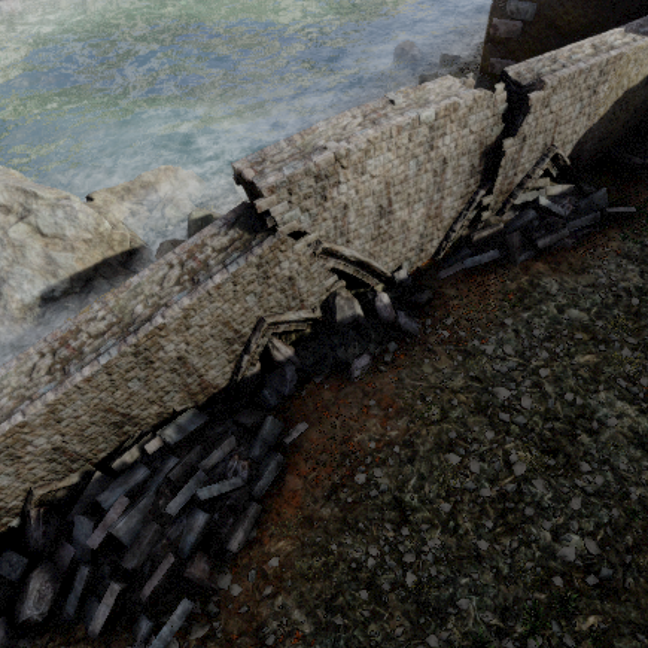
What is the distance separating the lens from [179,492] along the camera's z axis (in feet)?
21.1

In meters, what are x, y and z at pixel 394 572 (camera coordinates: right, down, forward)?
(0.90, 3.18, 5.70)

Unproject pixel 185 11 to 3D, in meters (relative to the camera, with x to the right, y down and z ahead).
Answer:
(-6.62, -15.02, 25.57)

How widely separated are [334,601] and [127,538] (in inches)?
112

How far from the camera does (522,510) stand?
603cm

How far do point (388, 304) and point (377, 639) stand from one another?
4979 mm

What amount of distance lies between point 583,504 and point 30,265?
12.1 meters

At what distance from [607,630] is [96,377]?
273 inches

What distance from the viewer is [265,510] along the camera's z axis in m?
6.54

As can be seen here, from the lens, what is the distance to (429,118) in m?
7.22

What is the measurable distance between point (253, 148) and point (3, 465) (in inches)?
540

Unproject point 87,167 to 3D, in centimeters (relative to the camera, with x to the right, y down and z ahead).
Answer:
(-848, -551, 1852)

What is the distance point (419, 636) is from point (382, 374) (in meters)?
3.80

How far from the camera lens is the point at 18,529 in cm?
680

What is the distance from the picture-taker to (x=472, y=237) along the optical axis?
9063 millimetres

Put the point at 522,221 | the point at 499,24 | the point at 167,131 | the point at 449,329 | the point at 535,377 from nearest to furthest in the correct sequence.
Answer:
the point at 535,377
the point at 449,329
the point at 522,221
the point at 499,24
the point at 167,131

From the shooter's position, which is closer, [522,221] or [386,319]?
[386,319]

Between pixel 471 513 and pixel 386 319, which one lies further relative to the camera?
pixel 386 319

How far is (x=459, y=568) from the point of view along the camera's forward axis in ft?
18.5

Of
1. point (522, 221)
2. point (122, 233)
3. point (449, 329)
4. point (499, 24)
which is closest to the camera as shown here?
point (449, 329)

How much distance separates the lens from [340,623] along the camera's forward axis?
539 centimetres

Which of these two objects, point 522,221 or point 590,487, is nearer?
point 590,487

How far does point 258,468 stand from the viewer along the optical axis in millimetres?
6960
